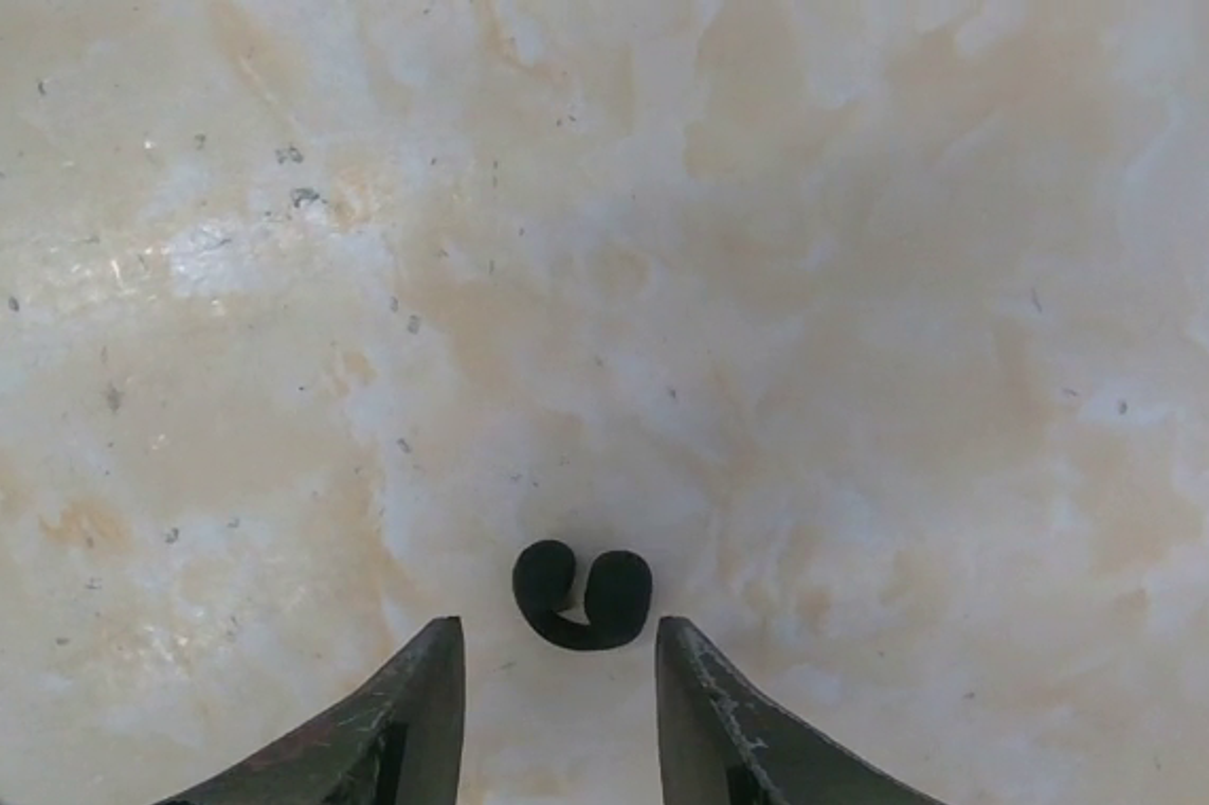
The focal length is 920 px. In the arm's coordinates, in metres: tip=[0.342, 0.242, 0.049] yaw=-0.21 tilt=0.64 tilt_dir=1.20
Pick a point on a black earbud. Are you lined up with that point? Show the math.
Black earbud: pixel (619, 583)
Going straight down, the gripper lands at: (546, 589)
Error right in the picture ~ 0.013 m
Error up in the picture ~ 0.002 m
Picture right, in the arm's axes = (cos(yaw), sin(yaw)) = (cos(-0.21), sin(-0.21)) = (0.978, -0.208)
Picture up, in the arm's axes = (-sin(yaw), cos(yaw)) = (0.208, 0.978)
Move = error right * picture right + error up * picture up = 0.013 * (0.978, -0.208) + 0.002 * (0.208, 0.978) = (0.013, -0.001) m
Goal = tip + move = (0.342, 0.242) + (0.013, -0.001) = (0.355, 0.241) m
Distance to move = sqrt(0.013**2 + (-0.001)**2) = 0.013 m
Lined up (within 0.02 m)? 0.013 < 0.02, so yes
